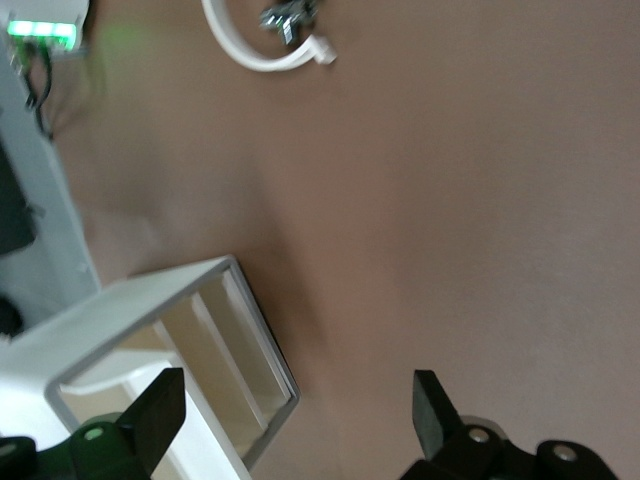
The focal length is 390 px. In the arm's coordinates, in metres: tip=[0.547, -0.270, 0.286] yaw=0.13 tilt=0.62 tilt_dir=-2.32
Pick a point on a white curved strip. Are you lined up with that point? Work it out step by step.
White curved strip: pixel (316, 49)
Spot straight below the gripper: (451, 190)
Offset right in the picture ≈ -0.141 m
Offset up in the picture ≈ 0.130 m
Picture right, in the arm's axes = (cos(yaw), sin(yaw)) = (cos(0.13), sin(0.13)) = (0.992, 0.130)
Picture up, in the arm's axes = (-sin(yaw), cos(yaw)) = (-0.130, 0.992)
Move = offset right × picture right + offset up × picture up = -0.141 × (0.992, 0.130) + 0.130 × (-0.130, 0.992) = (-0.157, 0.111) m
Goal = tip + move = (0.547, -0.270) + (-0.157, 0.111) = (0.390, -0.159) m
Length of the move = √((-0.157)² + 0.111²) = 0.192 m
Lined up (within 0.02 m)? 0.192 ≥ 0.02, so no
